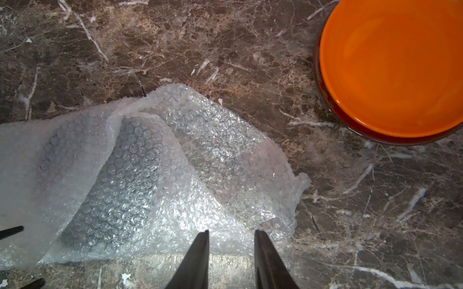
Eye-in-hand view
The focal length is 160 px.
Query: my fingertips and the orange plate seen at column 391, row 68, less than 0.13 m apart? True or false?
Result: False
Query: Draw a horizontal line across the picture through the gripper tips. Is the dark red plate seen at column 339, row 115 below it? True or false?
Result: False
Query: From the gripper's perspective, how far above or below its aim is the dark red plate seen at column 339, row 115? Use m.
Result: up by 0.043
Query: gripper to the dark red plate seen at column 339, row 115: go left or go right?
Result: right
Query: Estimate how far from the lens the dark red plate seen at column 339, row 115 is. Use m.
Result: 0.160
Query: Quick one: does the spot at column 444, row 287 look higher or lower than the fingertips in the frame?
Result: Lower
